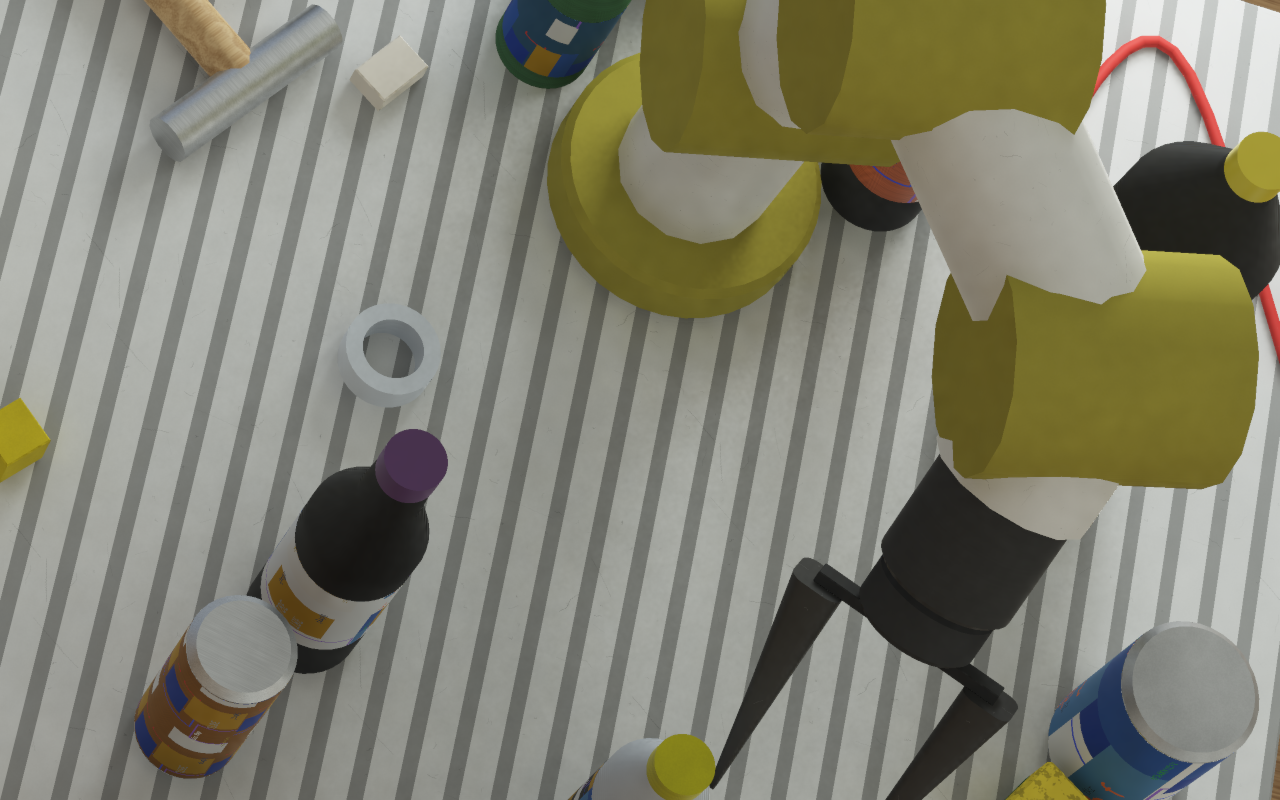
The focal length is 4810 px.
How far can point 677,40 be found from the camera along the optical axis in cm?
234.7

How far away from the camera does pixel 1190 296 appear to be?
7.153ft

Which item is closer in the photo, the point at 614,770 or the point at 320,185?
the point at 614,770

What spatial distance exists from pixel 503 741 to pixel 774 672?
17.6cm

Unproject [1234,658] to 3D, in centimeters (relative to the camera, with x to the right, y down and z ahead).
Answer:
(29.8, 13.0, 241.3)

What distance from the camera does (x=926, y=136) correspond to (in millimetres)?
2147

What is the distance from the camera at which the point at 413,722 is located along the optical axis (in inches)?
94.20

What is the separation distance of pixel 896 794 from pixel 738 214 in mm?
338

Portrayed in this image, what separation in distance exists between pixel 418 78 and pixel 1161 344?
20.29 inches

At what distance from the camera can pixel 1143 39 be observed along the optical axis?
8.695 feet

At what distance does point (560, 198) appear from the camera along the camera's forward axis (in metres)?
2.496

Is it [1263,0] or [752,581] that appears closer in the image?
[752,581]

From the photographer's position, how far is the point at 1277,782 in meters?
3.373

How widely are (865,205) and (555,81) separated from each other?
17.6 centimetres

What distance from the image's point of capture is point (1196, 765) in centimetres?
239.6

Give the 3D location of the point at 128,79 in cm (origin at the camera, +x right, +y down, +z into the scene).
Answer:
(-26.3, -16.5, 247.1)

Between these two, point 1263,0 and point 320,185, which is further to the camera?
point 1263,0
